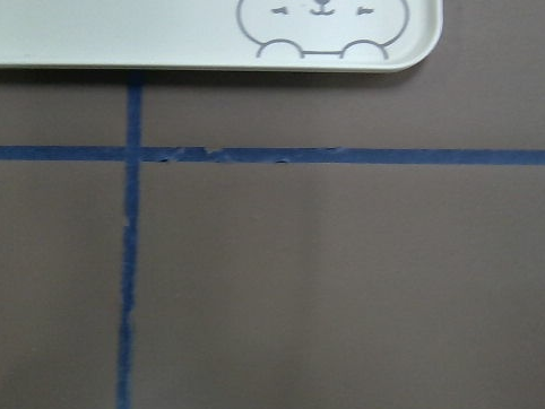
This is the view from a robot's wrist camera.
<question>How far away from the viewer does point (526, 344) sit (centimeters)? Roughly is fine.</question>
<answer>Its depth is about 33 cm.</answer>
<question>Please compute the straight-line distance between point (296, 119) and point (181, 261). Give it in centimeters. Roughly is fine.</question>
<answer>Just about 12 cm.</answer>
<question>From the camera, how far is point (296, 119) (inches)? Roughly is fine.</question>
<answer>Roughly 14 in from the viewpoint.</answer>
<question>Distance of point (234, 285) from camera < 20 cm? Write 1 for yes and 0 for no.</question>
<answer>0</answer>
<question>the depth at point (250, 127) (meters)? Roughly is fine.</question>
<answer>It's roughly 0.34 m from the lens.</answer>
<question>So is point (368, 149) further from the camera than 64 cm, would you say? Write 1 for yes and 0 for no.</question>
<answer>0</answer>
